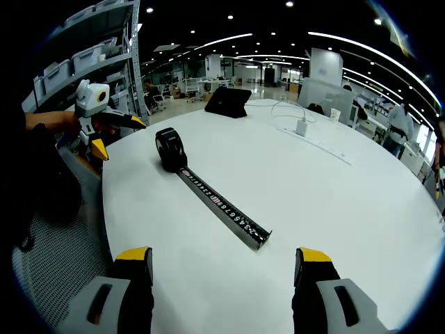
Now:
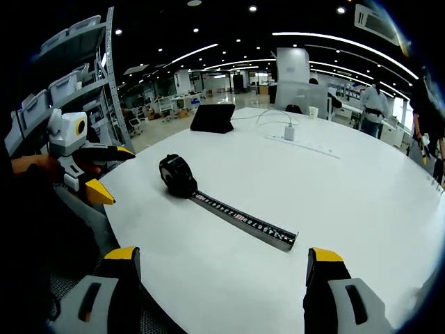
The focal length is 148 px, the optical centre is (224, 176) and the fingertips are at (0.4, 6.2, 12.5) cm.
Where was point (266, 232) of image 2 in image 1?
[237, 221]
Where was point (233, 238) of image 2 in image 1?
[206, 220]
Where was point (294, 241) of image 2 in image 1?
[265, 239]
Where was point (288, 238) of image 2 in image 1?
[259, 235]
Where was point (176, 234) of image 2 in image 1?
[153, 203]
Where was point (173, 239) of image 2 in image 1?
[148, 207]
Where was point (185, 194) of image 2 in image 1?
[174, 168]
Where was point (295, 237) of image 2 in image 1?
[268, 236]
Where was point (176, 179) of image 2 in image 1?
[166, 152]
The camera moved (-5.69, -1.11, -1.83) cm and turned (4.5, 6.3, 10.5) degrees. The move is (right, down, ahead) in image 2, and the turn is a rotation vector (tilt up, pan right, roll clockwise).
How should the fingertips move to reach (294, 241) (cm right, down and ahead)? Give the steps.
In image 1: (265, 239)
Lens distortion: too large to triangulate
Depth ≈ 19.1 cm
Right of the camera ≈ 10.7 cm
Down from the camera ≈ 9.8 cm
Offset = (right, down, depth) - fingertips = (10.7, 9.8, 19.1) - (0.4, 6.2, 12.5) = (10.3, 3.6, 6.6) cm
If I closed now, would that point be between the fingertips? no
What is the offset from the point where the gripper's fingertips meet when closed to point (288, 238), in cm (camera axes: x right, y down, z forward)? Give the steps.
In image 1: (259, 235)
Lens distortion: too large to triangulate
Depth ≈ 19.6 cm
Right of the camera ≈ 9.9 cm
Down from the camera ≈ 9.5 cm
Offset = (right, down, depth) - fingertips = (9.9, 9.5, 19.6) - (0.4, 6.2, 12.5) = (9.5, 3.3, 7.1) cm
If I closed now, would that point be between the fingertips? no
